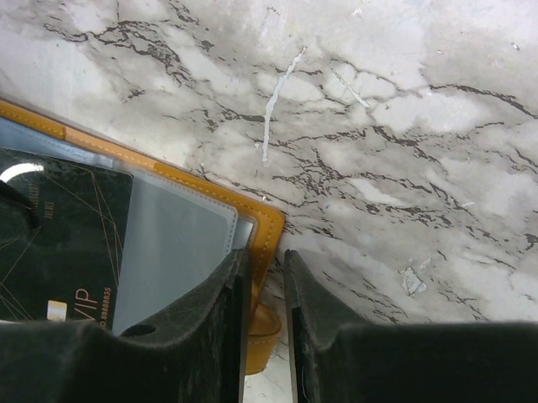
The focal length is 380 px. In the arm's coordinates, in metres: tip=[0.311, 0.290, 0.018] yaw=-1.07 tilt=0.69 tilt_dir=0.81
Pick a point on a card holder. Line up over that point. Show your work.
Card holder: at (251, 225)
Spot straight below the gripper: (267, 256)
Gap right in the picture ≈ -0.006 m
Gap up in the picture ≈ 0.012 m
Picture right, in the arm's axes = (cos(yaw), sin(yaw)) = (cos(-1.07), sin(-1.07)) = (0.480, -0.877)
Picture up, in the arm's axes = (-sin(yaw), cos(yaw)) = (0.877, 0.480)
Move = gap right × picture right + gap up × picture up = -0.006 × (0.480, -0.877) + 0.012 × (0.877, 0.480) = (0.008, 0.011) m
Goal = tip + move = (0.311, 0.290) + (0.008, 0.011) = (0.319, 0.301) m
Distance to move = √(0.008² + 0.011²) = 0.014 m
Lined up to begin with (within 0.02 m)? 0.014 < 0.02, so yes
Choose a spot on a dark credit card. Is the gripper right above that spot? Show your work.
Dark credit card: at (56, 266)
Spot straight below the gripper: (267, 256)
Gap right in the picture ≈ -0.093 m
Gap up in the picture ≈ -0.008 m
Picture right, in the arm's axes = (cos(yaw), sin(yaw)) = (cos(-1.07), sin(-1.07)) = (0.480, -0.877)
Picture up, in the arm's axes = (-sin(yaw), cos(yaw)) = (0.877, 0.480)
Move = gap right × picture right + gap up × picture up = -0.093 × (0.480, -0.877) + (-0.008) × (0.877, 0.480) = (-0.052, 0.078) m
Goal = tip + move = (0.311, 0.290) + (-0.052, 0.078) = (0.259, 0.368) m
Distance to move = √((-0.052)² + 0.078²) = 0.094 m
Lined up (within 0.02 m)? 0.094 ≥ 0.02, so no
